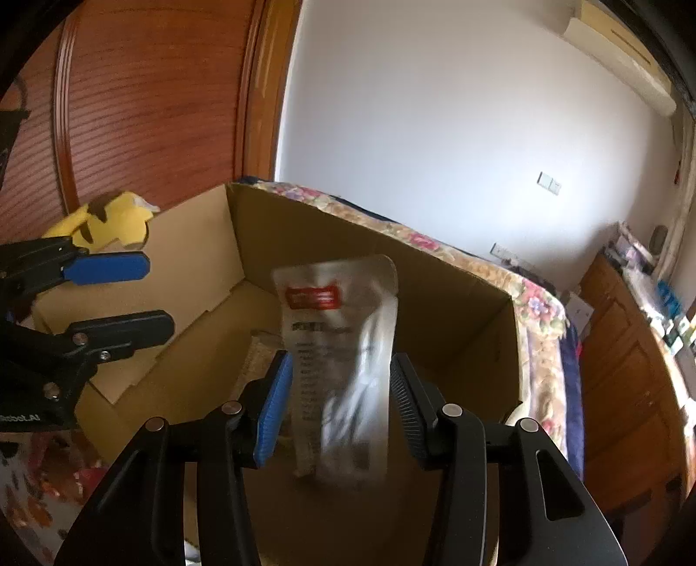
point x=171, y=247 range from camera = 213 mm
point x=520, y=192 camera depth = 1341 mm
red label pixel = x=313, y=298
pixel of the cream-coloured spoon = no cream-coloured spoon in this image
